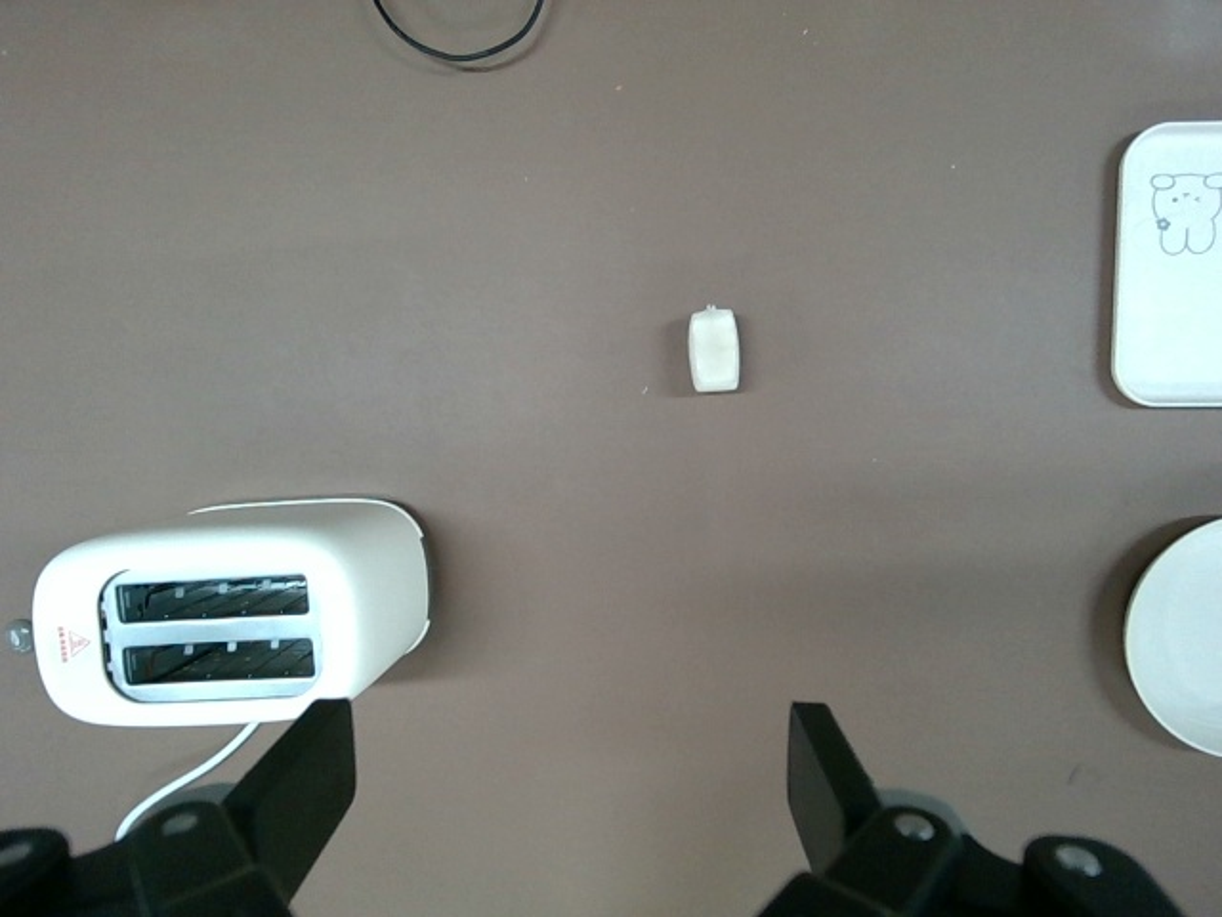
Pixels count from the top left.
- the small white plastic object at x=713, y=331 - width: 0.036m.
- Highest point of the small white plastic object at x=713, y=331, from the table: 0.051m.
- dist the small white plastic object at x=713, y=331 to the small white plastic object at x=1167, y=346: 0.371m.
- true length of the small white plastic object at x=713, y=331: 0.065m.
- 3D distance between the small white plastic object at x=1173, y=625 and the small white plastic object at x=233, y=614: 0.731m.
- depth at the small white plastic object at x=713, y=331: 0.556m.
